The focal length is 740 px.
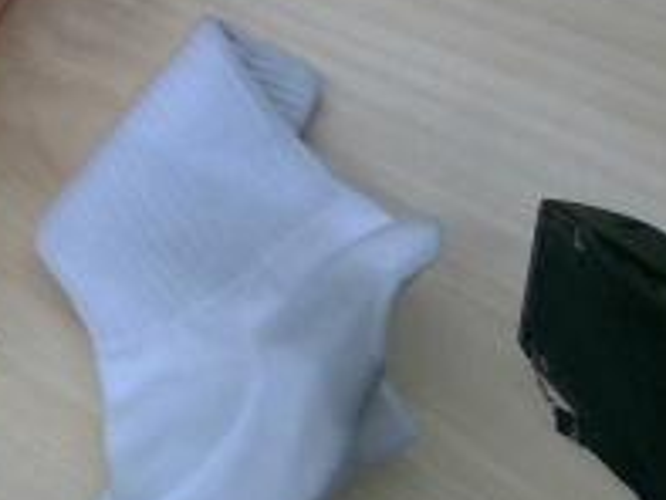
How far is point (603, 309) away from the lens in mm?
89

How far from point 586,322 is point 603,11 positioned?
153 millimetres

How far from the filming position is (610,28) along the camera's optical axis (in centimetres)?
21.7

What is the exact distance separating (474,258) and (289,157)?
0.059m

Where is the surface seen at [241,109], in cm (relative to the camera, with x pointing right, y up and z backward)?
(-2.2, 3.4, -17.4)

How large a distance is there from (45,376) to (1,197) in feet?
0.175

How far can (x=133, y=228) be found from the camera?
0.574 ft

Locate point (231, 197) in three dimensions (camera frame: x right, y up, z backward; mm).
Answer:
(-25, 13, -176)

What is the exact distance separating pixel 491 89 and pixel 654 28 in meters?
0.046

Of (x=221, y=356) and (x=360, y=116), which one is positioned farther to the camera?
(x=360, y=116)

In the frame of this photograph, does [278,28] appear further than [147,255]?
Yes

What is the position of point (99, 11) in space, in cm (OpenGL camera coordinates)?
(-7.0, 7.3, -21.1)

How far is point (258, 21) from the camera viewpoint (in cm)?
21.3

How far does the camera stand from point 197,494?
0.169 m

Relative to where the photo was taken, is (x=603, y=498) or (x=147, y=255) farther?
(x=603, y=498)

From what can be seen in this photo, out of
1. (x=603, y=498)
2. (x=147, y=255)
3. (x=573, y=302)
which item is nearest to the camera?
(x=573, y=302)

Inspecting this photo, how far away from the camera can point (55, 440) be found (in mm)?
191

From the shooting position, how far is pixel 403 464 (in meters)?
0.196

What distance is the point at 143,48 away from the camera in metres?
0.210

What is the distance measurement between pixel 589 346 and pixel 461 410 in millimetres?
111

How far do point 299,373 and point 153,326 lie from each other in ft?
0.124

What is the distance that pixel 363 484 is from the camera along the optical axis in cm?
19.5

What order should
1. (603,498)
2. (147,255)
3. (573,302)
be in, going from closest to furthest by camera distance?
(573,302), (147,255), (603,498)
